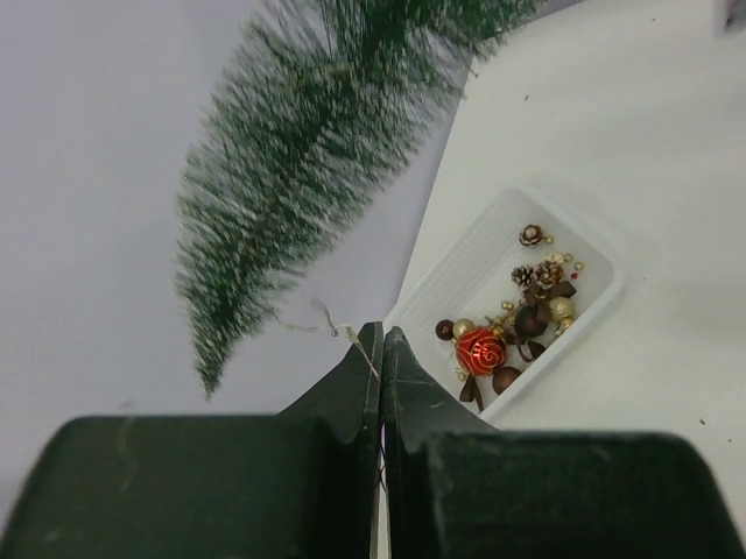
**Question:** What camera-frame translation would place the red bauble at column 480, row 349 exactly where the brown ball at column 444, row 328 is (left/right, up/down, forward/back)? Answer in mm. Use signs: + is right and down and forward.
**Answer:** [-37, -19, 111]

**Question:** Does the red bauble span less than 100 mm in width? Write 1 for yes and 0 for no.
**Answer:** 1

